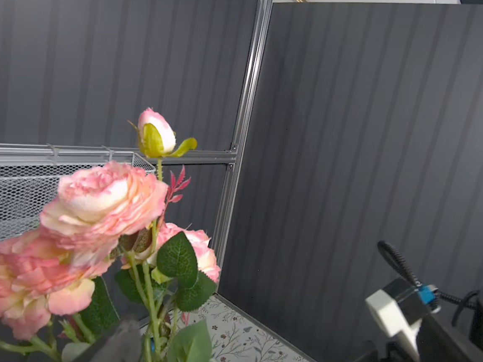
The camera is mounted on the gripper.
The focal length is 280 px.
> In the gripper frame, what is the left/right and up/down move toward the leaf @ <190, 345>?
6.7 cm left, then 12.7 cm down
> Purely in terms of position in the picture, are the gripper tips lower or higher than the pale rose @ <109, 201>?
lower
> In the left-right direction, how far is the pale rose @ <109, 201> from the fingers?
10.4 cm left
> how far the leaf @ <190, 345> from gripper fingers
around 16.4 cm
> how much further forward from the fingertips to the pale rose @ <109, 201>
around 8.9 cm
